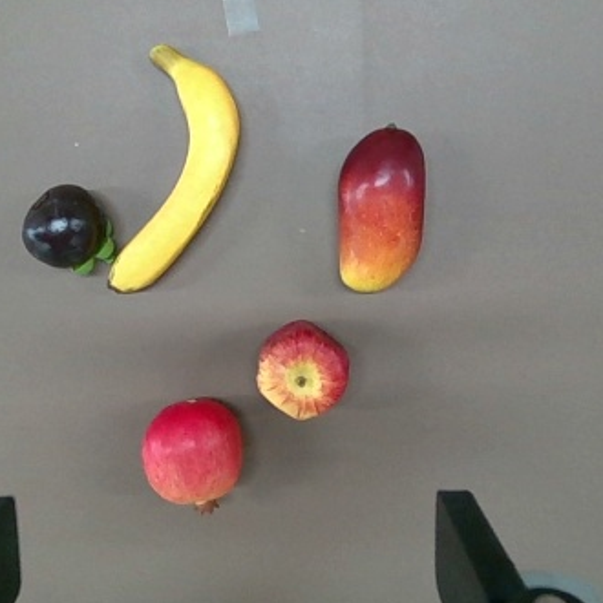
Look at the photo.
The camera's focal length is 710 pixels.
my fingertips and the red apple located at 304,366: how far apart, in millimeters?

351 mm

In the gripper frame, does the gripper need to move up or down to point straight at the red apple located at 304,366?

down

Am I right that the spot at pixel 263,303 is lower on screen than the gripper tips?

no

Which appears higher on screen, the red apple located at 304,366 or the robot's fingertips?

the red apple located at 304,366

